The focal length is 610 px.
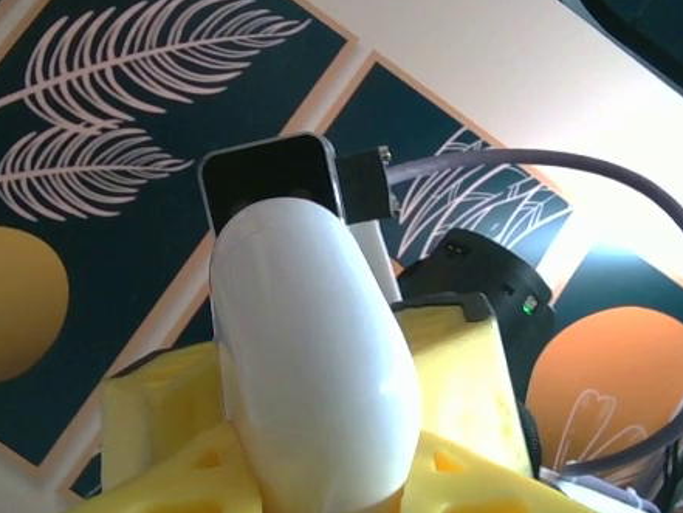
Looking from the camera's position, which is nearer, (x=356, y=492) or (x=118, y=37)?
(x=356, y=492)

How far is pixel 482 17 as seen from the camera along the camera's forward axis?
0.78 meters

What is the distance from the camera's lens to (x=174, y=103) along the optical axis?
70.5cm

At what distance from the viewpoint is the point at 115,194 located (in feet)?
2.27

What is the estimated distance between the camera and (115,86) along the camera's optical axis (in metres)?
0.69

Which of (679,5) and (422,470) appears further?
(679,5)

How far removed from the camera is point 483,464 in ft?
0.25

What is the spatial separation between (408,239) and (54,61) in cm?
46.2

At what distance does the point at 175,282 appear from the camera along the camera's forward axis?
69.9 cm

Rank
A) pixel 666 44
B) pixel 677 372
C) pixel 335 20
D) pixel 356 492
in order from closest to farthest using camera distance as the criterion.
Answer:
pixel 356 492 < pixel 335 20 < pixel 677 372 < pixel 666 44

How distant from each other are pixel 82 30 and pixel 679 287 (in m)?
0.80

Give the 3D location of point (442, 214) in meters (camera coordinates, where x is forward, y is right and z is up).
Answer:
(0.750, 0.122, 0.051)

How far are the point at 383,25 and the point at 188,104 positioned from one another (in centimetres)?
25.9

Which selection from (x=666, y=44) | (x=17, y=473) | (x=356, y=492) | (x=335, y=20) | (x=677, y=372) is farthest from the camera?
(x=666, y=44)

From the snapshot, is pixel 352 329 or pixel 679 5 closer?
pixel 352 329

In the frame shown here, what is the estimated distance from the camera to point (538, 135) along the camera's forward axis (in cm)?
78.1

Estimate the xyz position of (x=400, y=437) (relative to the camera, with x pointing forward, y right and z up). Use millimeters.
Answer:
(73, 7, -21)

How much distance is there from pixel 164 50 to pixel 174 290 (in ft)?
0.93

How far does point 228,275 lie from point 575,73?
819 millimetres

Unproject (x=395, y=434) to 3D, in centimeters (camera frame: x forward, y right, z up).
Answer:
(7.2, 0.6, -2.1)

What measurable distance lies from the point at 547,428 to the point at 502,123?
1.243 ft

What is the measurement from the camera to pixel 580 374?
77.0 cm

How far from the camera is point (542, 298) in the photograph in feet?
0.88
